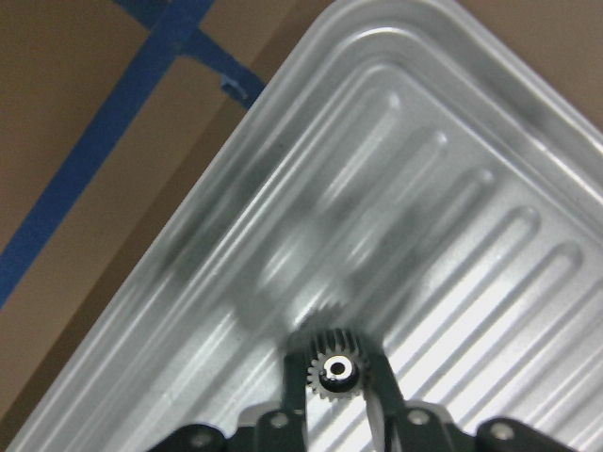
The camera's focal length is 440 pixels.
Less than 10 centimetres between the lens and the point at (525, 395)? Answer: nope
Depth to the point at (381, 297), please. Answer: 14.7 centimetres
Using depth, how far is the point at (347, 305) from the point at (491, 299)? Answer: 4.9 centimetres
